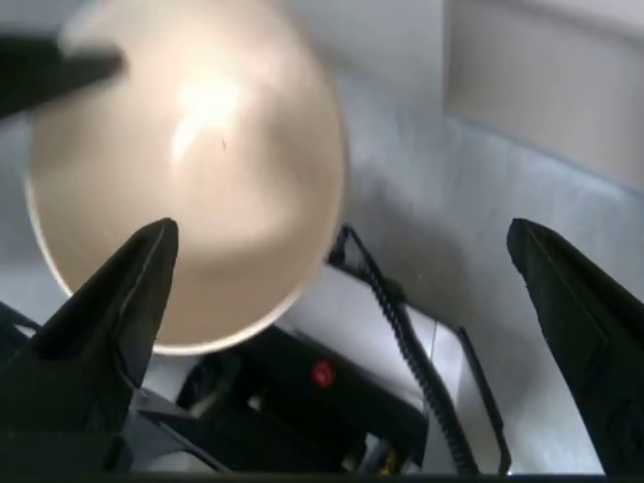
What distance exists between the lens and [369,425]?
65.5 centimetres

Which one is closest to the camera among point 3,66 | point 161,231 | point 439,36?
point 161,231

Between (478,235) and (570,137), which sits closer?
(570,137)

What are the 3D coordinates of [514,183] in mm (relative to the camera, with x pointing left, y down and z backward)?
(-313, -95, -722)

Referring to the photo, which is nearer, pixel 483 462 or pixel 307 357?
pixel 483 462

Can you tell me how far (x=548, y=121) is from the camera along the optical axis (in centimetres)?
56.7

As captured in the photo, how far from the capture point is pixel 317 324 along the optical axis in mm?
679

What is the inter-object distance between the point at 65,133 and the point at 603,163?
0.581 metres

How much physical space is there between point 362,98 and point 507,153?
267 millimetres

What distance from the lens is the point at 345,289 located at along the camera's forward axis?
2.230 feet

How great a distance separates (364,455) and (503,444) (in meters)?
0.229

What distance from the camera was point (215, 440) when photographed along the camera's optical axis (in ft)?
1.450

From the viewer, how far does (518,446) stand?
68.5cm

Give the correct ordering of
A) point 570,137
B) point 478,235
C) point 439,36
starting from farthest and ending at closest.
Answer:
point 478,235, point 570,137, point 439,36

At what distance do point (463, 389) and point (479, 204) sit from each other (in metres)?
0.342

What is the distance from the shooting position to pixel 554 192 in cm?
70.4

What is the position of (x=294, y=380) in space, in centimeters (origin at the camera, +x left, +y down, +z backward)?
(4.3, 21.3, -67.5)

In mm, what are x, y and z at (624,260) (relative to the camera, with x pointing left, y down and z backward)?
(-456, 29, -670)

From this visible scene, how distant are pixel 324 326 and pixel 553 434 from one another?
386 millimetres

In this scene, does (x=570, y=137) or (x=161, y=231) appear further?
(x=570, y=137)

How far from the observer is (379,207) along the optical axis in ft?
2.553

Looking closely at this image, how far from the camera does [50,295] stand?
2.455ft

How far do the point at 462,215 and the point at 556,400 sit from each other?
0.319 metres
